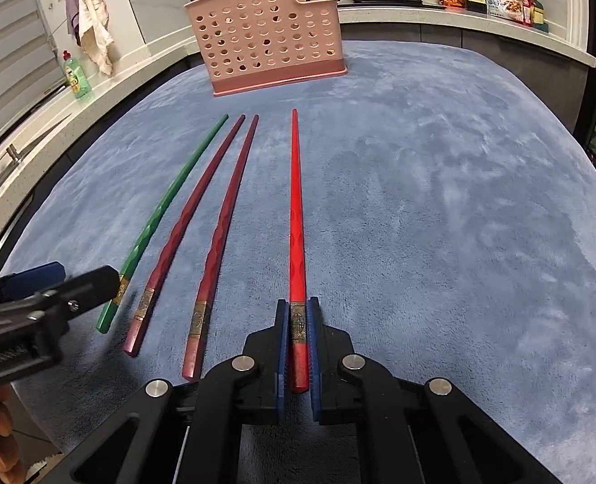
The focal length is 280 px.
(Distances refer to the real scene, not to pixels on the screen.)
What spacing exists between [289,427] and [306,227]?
10.4cm

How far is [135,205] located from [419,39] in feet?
2.478

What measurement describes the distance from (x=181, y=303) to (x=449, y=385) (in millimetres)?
130

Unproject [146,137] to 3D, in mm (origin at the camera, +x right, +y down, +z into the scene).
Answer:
(-191, -131, 296)

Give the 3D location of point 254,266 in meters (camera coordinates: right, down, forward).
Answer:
(-0.023, 0.013, 0.146)

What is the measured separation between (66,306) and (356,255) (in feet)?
0.485

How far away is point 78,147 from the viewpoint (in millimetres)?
393

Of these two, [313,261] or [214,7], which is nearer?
[313,261]

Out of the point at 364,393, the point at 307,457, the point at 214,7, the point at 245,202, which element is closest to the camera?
the point at 364,393

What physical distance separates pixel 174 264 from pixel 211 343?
2.32 inches

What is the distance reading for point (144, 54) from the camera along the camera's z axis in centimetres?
65.0

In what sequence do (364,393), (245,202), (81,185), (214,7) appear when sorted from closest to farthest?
(364,393) → (245,202) → (214,7) → (81,185)

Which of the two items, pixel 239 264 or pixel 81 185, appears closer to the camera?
pixel 239 264

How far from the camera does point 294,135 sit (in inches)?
8.59

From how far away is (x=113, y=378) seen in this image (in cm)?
11.4

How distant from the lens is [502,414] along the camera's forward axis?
75 millimetres

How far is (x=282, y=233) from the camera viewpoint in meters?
0.156

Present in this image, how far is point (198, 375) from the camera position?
11.1 centimetres

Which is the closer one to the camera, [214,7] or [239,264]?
[239,264]

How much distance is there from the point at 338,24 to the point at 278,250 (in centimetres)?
29.6

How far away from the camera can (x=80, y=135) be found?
0.389 meters

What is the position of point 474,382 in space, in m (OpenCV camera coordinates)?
(0.073, 0.059, 0.088)

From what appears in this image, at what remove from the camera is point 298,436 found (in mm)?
90
